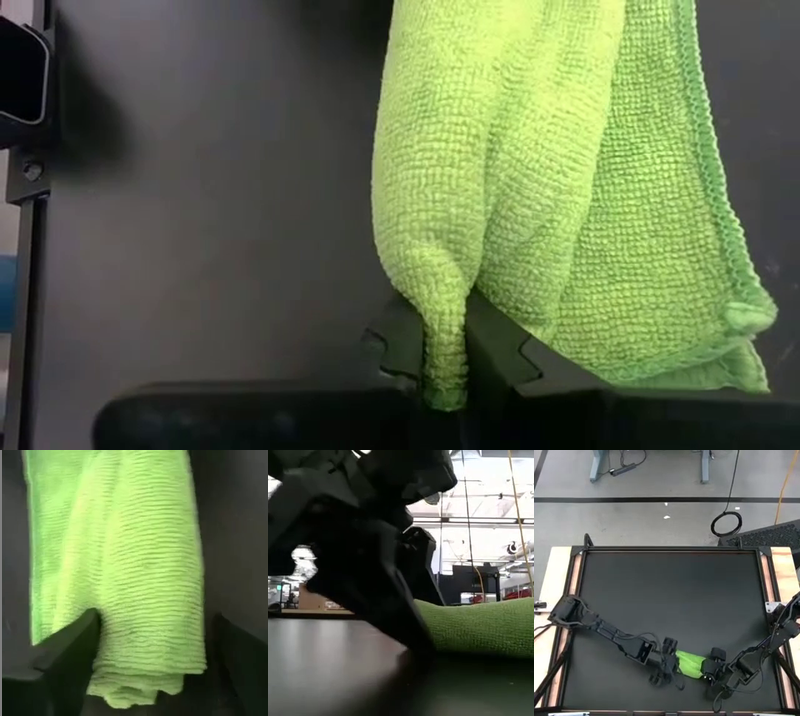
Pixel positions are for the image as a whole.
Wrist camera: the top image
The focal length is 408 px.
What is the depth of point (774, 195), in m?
0.101
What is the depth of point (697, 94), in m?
0.113
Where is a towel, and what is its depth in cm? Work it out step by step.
Pixel: (537, 163)
Edges: (372, 208), (727, 188)
Size in pixels = sqrt((727 - 372)^2 + (208 - 188)^2) = 356 px
True size ≈ 9.2 cm
Depth = focal length * true size / size in pixels = 408 * 9.2 / 356 = 10.5 cm
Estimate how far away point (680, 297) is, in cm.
10.2
